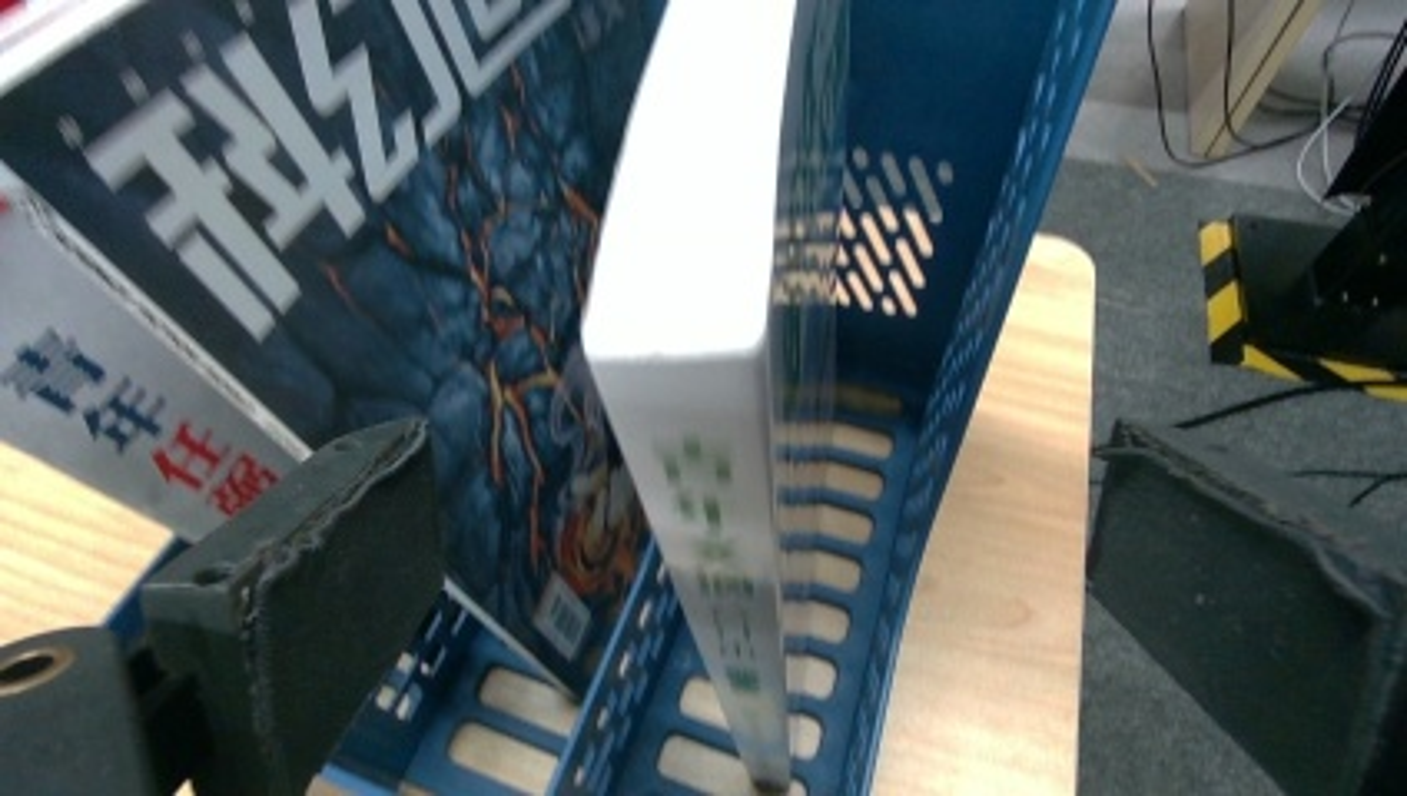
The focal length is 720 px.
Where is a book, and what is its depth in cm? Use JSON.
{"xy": [715, 333], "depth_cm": 6.6}
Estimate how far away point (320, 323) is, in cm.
15.3
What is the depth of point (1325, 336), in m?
1.08
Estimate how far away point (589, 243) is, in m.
0.25
